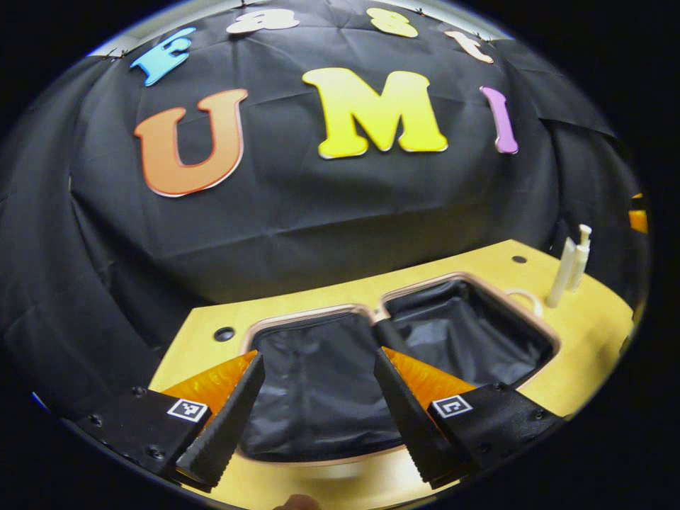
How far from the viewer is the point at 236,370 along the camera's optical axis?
0.333 feet

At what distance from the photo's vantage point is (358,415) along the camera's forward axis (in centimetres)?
20.0

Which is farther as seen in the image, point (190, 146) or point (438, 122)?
point (438, 122)

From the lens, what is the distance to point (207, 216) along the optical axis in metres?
0.444

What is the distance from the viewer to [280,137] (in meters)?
0.424

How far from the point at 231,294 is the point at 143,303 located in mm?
288

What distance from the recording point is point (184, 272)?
0.470m

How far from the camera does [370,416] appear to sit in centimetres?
19.7

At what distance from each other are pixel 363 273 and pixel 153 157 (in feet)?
2.097

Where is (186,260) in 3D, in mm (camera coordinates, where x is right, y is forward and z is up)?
(-378, 462, -14)

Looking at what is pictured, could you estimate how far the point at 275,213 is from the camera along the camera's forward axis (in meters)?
0.480

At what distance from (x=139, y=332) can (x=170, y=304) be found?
148 millimetres

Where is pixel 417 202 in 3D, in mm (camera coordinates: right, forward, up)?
(196, 526, 147)

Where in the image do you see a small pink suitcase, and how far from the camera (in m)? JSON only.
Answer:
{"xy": [323, 315], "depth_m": 0.368}

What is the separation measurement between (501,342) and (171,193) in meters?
0.750

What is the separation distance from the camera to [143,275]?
428 mm

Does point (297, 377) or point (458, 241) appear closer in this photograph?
point (297, 377)
